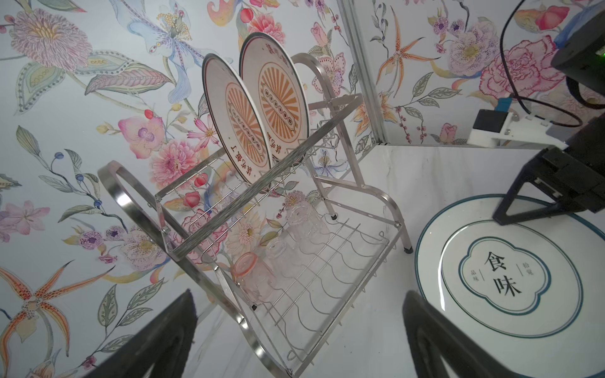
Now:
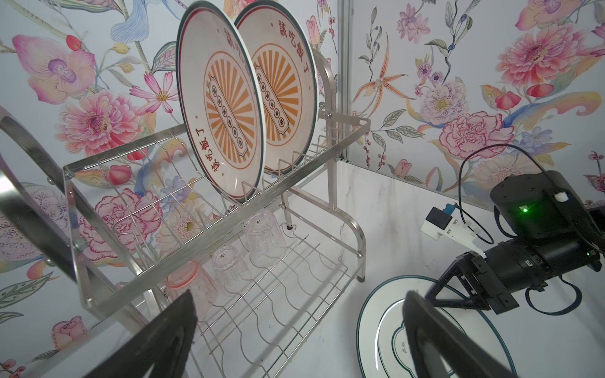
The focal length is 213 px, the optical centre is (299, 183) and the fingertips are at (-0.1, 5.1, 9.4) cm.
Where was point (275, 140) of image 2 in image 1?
[290, 137]
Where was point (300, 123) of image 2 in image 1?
[301, 115]
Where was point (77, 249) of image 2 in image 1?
[164, 232]
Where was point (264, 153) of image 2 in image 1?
[267, 144]
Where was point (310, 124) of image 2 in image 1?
[305, 113]
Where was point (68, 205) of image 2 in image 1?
[159, 218]
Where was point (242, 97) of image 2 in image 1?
[249, 110]
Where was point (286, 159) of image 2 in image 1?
[292, 147]
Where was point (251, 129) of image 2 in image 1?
[260, 131]
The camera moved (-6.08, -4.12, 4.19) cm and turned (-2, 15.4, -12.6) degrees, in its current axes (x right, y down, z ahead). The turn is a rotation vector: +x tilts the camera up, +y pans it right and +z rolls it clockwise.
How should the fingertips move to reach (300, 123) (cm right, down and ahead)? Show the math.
Match in image 1: (301, 115)
Lens distortion: small
Without the rotation = (301, 115) rotated by (2, -15.4, 12.6) degrees = (259, 101)
Parallax in x = 259 − 300 = -41 px
Pixels from centre = 259 − 299 = -40 px
Depth = (focal length × move right − pixels from centre × move ahead) / parallax = (213 × (-6.08) − (-40) × 4.19) / (-41) = (-1295.04 − (-167.6)) / (-41) = -1127.44 / (-41) = 27.5 cm
Right of the camera ≈ 0.1 cm
Down from the camera ≈ -7.4 cm
Offset = (right, down, depth) − fingertips = (0.1, -7.4, 27.5) − (-0.1, 5.1, 9.4) = (0.2, -12.5, 18.1) cm
Is that point where the fingertips would close? no
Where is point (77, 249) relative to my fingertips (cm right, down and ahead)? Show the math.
Match in image 1: (164, 232)
Lens distortion: small
Without the rotation = (164, 232) rotated by (2, -15.4, 12.6) degrees = (56, 190)
Parallax in y = 190 − 249 = -59 px
Pixels from centre = 190 − 183 = 7 px
Depth = (focal length × move down − pixels from centre × move ahead) / parallax = (213 × (-4.12) − 7 × 4.19) / (-59) = (-877.56 − 29.33) / (-59) = -906.89 / (-59) = 15.4 cm
Right of the camera ≈ -16.1 cm
Down from the camera ≈ 4.5 cm
Offset = (right, down, depth) − fingertips = (-16.1, 4.5, 15.4) − (-0.1, 5.1, 9.4) = (-16.0, -0.6, 6.0) cm
Is that point where the fingertips would close? no
